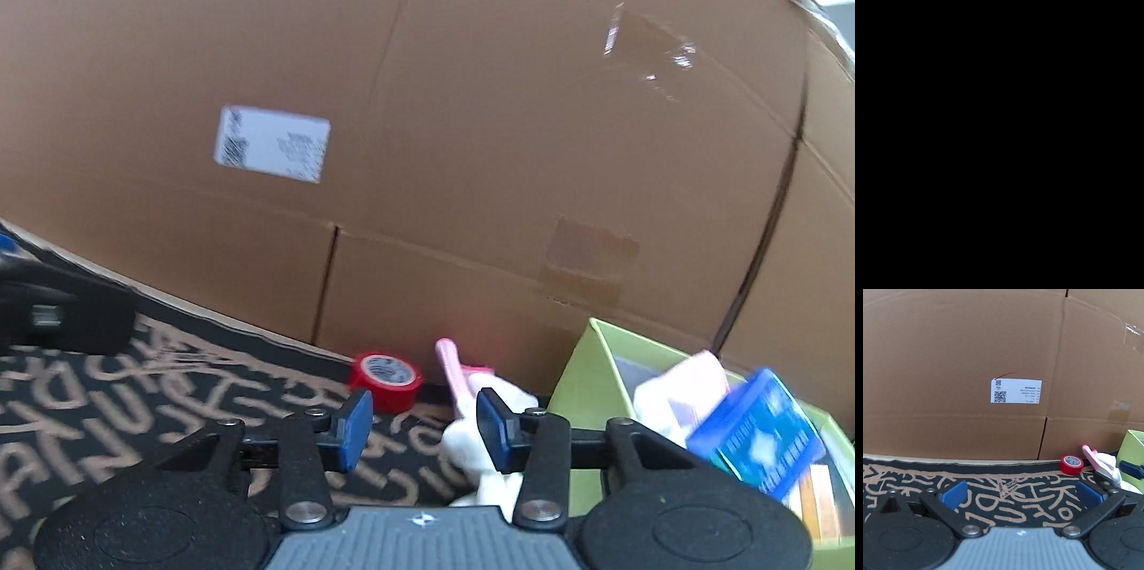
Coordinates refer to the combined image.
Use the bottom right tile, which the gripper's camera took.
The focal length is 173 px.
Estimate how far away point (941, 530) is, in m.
0.06
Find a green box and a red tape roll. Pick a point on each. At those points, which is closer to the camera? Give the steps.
Green box: pixel (1136, 455), depth ≈ 27.0 cm
Red tape roll: pixel (1071, 464), depth ≈ 32.5 cm
Compare the depths: 27.0 < 32.5
Closer: green box
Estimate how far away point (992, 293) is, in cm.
18.1
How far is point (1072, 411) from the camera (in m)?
0.32
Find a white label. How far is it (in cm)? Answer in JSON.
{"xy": [1016, 391], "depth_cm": 27.3}
